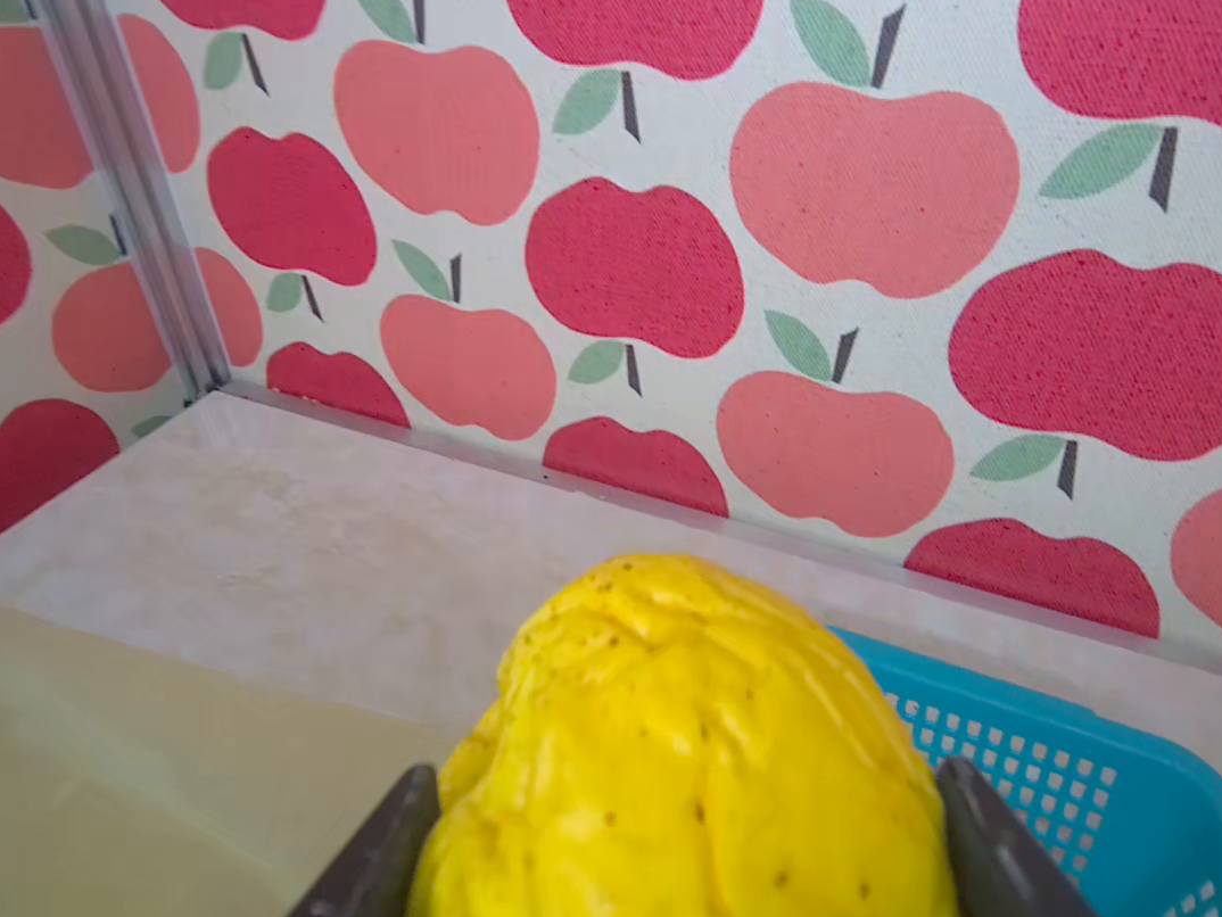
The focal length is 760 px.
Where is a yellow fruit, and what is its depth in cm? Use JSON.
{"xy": [684, 900], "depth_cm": 6.8}
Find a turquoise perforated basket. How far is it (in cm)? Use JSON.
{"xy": [1139, 819], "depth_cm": 36.9}
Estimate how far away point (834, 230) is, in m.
0.53
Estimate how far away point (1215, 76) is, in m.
0.42
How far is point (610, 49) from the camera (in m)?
0.53
